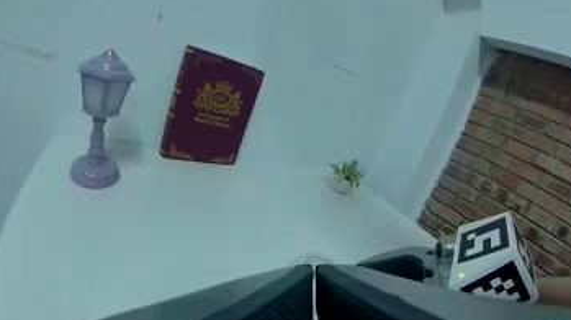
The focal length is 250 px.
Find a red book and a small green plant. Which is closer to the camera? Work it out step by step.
Red book: at (215, 92), depth ≈ 45.6 cm
Small green plant: at (346, 170), depth ≈ 62.1 cm
Depths: 45.6 < 62.1
Closer: red book
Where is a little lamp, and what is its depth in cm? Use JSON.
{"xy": [105, 74], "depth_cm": 24.5}
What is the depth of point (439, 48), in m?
0.823
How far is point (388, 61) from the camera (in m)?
0.750
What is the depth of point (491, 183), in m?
0.809
